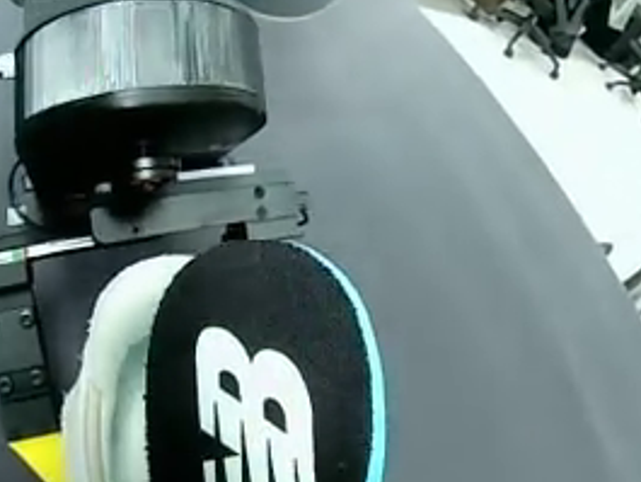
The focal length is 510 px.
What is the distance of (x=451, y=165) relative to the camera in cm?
41.9

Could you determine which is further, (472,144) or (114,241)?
(472,144)

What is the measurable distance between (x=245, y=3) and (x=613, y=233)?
2237 mm

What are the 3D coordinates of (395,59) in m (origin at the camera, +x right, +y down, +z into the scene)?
(0.075, -0.190, 0.505)

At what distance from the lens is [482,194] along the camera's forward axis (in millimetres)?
410

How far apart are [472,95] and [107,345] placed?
0.49m

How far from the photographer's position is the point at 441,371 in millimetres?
287

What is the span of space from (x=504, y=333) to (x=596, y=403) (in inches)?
3.62

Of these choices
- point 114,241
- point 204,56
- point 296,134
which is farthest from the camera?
point 296,134

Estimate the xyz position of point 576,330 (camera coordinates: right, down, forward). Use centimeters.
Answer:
(19.6, 6.5, 35.3)

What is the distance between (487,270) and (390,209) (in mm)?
83

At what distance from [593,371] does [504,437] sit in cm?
11.6

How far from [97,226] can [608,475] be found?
1.105 ft

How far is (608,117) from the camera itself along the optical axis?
9.749ft

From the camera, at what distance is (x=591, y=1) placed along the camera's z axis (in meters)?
2.68

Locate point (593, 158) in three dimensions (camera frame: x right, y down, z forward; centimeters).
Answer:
(145.1, -48.3, 245.4)

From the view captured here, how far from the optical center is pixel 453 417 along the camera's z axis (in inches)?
10.66

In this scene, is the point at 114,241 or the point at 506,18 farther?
the point at 506,18

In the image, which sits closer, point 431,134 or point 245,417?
point 245,417

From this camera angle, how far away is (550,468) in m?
0.27

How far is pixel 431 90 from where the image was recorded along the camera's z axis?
49.1cm

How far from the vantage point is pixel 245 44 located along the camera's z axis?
121mm

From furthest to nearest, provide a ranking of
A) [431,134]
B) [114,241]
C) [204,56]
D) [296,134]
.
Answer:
[431,134]
[296,134]
[114,241]
[204,56]
